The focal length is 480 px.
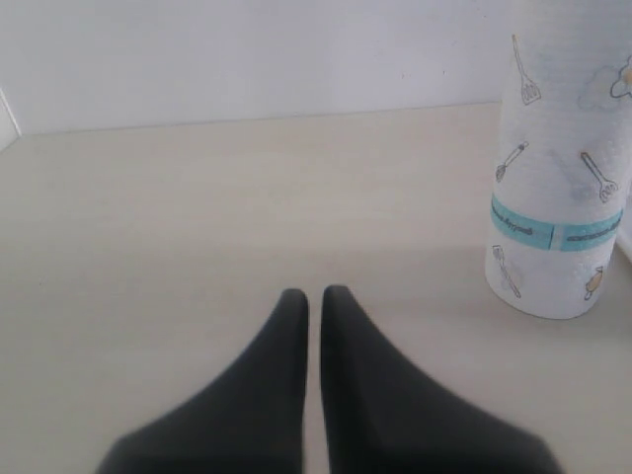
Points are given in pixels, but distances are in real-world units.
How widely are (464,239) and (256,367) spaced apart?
1.203ft

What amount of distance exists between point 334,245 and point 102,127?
43.4cm

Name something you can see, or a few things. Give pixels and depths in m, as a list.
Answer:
- paper towel roll (552, 197): 0.294 m

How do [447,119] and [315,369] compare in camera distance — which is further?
[447,119]

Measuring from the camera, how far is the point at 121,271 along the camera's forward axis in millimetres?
424

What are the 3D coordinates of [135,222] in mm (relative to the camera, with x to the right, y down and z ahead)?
(-178, 8, 487)

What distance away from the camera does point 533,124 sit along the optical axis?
0.281 m

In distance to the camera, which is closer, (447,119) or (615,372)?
(615,372)

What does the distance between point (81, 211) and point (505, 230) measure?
41.5 cm

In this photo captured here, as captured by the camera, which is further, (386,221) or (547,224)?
(386,221)

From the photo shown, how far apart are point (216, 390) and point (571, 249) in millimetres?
292

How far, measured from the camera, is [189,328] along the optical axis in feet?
1.183

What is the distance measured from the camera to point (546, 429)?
0.273 meters

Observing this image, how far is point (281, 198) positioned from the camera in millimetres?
499

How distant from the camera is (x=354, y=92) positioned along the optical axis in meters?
0.648

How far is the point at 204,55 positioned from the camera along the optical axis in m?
0.625

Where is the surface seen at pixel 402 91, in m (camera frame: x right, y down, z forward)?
(0.117, -0.164, 0.646)

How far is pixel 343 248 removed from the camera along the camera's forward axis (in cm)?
42.3
